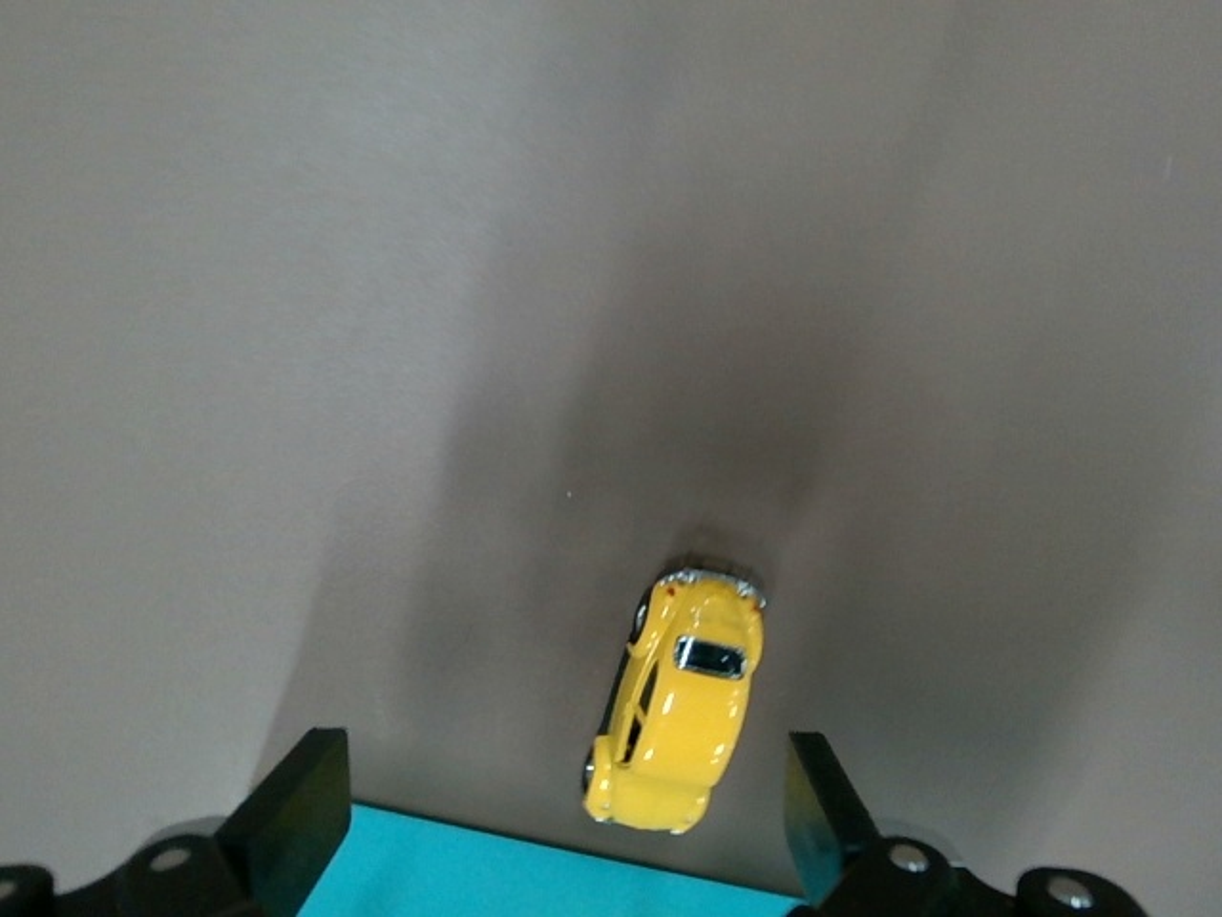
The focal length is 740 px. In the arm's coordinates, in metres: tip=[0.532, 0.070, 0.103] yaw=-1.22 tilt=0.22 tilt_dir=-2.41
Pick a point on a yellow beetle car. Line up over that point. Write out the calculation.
Yellow beetle car: pixel (678, 698)
Spot straight below the gripper: (562, 547)
Offset right in the picture ~ 0.038 m
Offset up in the picture ~ -0.045 m
Picture right, in the arm's axes = (cos(yaw), sin(yaw)) = (cos(-1.22), sin(-1.22)) = (0.344, -0.939)
Picture up, in the arm's axes = (-sin(yaw), cos(yaw)) = (0.939, 0.344)
Move = offset right * picture right + offset up * picture up = 0.038 * (0.344, -0.939) + (-0.045) * (0.939, 0.344) = (-0.029, -0.051) m
Goal = tip + move = (0.532, 0.070) + (-0.029, -0.051) = (0.503, 0.019) m
Distance to move = sqrt((-0.029)**2 + (-0.051)**2) = 0.059 m
Lined up before moving (within 0.02 m)? 0.059 >= 0.02, so no
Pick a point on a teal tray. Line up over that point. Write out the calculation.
Teal tray: pixel (499, 870)
Spot straight below the gripper: (562, 547)
Offset right in the picture ~ -0.030 m
Offset up in the picture ~ -0.121 m
Picture right, in the arm's axes = (cos(yaw), sin(yaw)) = (cos(-1.22), sin(-1.22)) = (0.344, -0.939)
Picture up, in the arm's axes = (-sin(yaw), cos(yaw)) = (0.939, 0.344)
Move = offset right * picture right + offset up * picture up = -0.030 * (0.344, -0.939) + (-0.121) * (0.939, 0.344) = (-0.124, -0.013) m
Goal = tip + move = (0.532, 0.070) + (-0.124, -0.013) = (0.408, 0.057) m
Distance to move = sqrt((-0.124)**2 + (-0.013)**2) = 0.125 m
Lined up before moving (within 0.02 m)? 0.125 >= 0.02, so no
